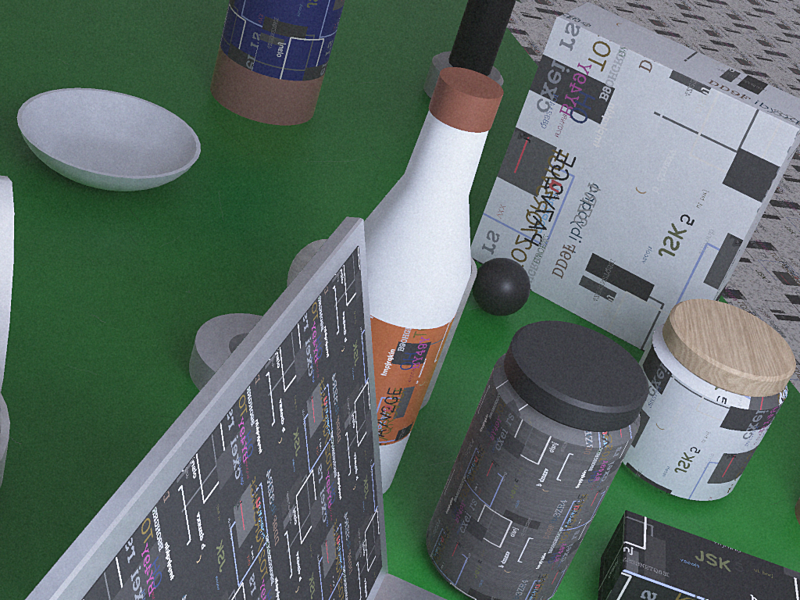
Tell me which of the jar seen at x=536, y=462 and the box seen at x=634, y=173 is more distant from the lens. the box
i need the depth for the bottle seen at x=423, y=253 22.5 in
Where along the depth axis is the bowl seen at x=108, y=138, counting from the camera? 34.9 in
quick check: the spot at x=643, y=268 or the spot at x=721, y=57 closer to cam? the spot at x=643, y=268
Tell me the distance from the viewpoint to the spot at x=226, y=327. 28.0 in
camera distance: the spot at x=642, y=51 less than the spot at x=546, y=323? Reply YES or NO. NO
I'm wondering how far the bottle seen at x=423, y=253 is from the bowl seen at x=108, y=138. 15.5 in
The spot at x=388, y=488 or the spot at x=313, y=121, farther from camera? the spot at x=313, y=121
